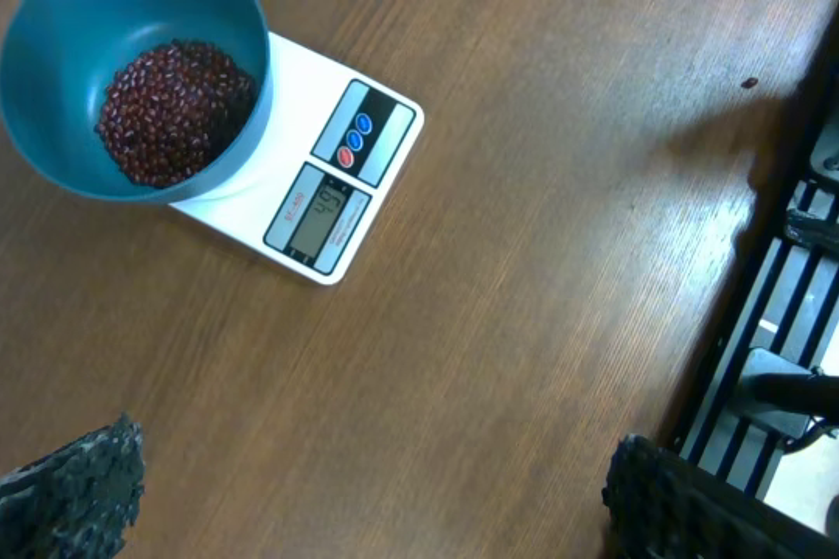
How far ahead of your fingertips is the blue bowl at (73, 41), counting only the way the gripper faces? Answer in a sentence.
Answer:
For the fingertips to be even with the blue bowl at (73, 41), the arm must advance 30.2 centimeters.
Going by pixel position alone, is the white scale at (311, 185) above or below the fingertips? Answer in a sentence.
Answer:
The white scale at (311, 185) appears above the fingertips in the picture.
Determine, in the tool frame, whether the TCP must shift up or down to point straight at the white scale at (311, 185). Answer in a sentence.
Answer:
For pointing at the white scale at (311, 185), the required vertical shift in the gripper's frame is down.
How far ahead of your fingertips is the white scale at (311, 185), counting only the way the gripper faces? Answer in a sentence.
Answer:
For the fingertips to be even with the white scale at (311, 185), the arm must advance 28.9 centimeters.
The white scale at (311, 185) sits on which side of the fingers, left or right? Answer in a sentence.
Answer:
To line up with the white scale at (311, 185), the gripper must shift left.
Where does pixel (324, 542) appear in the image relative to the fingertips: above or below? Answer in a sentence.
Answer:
In the image, pixel (324, 542) is below the fingertips.
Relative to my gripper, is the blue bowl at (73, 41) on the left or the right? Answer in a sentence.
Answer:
Compared with the jaws, the blue bowl at (73, 41) is off to the left.
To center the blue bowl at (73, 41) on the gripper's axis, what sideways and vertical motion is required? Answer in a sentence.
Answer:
The alignment correction needed for the blue bowl at (73, 41) in the gripper frame is 20.9 centimeters to the left and 6.9 centimeters up.
